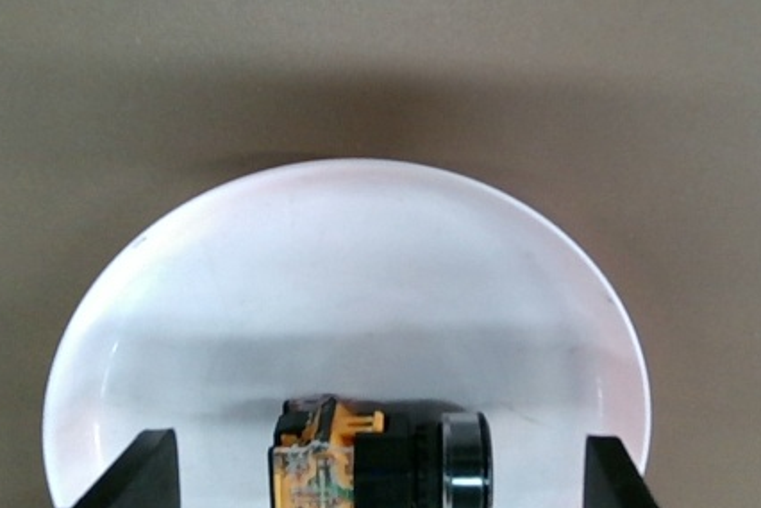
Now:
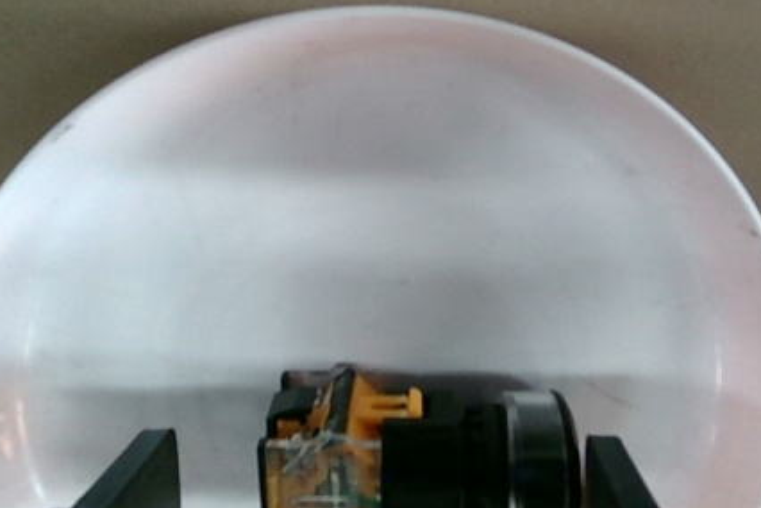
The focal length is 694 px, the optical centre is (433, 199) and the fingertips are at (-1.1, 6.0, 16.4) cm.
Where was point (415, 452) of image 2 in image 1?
[378, 456]
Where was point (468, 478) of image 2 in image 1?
[415, 475]
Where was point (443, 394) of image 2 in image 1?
[400, 415]
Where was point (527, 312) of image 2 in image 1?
[461, 357]
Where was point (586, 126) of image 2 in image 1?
[497, 230]
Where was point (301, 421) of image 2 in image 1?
[297, 435]
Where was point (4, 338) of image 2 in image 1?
[89, 381]
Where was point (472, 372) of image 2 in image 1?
[423, 400]
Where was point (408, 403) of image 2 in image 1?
[373, 422]
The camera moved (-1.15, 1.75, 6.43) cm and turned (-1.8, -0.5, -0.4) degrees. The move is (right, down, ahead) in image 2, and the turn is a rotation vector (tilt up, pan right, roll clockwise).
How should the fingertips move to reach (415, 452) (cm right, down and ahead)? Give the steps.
In image 1: (378, 456)
Lens distortion: small
With the camera's turn undone = (378, 456) rotated by (1.8, 0.5, 0.4) degrees = (383, 431)
Parallax in x = 383 - 415 = -32 px
Pixels from centre = 383 - 433 = -50 px
Depth = (focal length × move right - pixels from centre × move ahead) / parallax = (694 × (-1.15) - (-50) × 6.43) / (-32) = (-798.1 - (-321.5)) / (-32) = -476.6 / (-32) = 14.9 cm
Right of the camera = (x - centre x) × depth / focal length = (415 - 433) × 14.9 / 694 = -0.4 cm
Down from the camera = (y - centre y) × depth / focal length = (452 - 199) × 14.9 / 694 = 5.4 cm
From the fingertips = (right, down, depth) - fingertips = (-0.4, 5.4, 14.9) - (-1.1, 6.0, 16.4) = (0.7, -0.6, -1.5) cm
Would the fingertips close on that exact spot? yes
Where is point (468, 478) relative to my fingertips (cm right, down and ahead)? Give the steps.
In image 1: (415, 475)
Lens distortion: small
With the camera's turn undone = (415, 475) rotated by (1.8, 0.5, 0.4) degrees = (419, 450)
Parallax in x = 419 - 468 = -49 px
Pixels from centre = 419 - 433 = -14 px
Depth = (focal length × move right - pixels from centre × move ahead) / parallax = (694 × (-1.15) - (-14) × 6.43) / (-49) = (-798.1 - (-90.02)) / (-49) = -708.08 / (-49) = 14.5 cm
Right of the camera = (x - centre x) × depth / focal length = (468 - 433) × 14.5 / 694 = 0.7 cm
Down from the camera = (y - centre y) × depth / focal length = (478 - 199) × 14.5 / 694 = 5.8 cm
From the fingertips = (right, down, depth) - fingertips = (0.7, 5.8, 14.5) - (-1.1, 6.0, 16.4) = (1.8, -0.2, -1.9) cm
Would the fingertips close on that exact spot? yes
